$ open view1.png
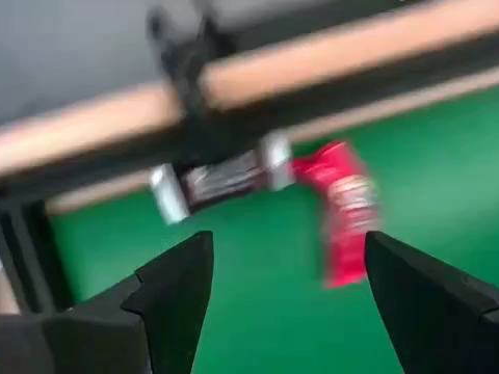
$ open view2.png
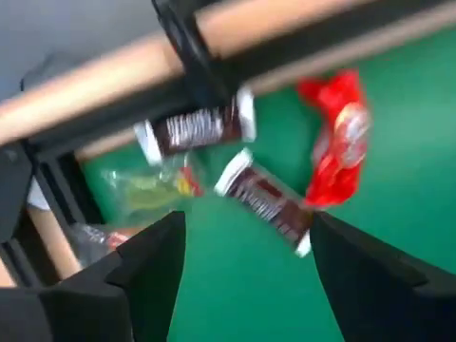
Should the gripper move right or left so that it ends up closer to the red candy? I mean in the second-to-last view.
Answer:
right
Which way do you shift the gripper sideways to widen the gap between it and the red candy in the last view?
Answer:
left
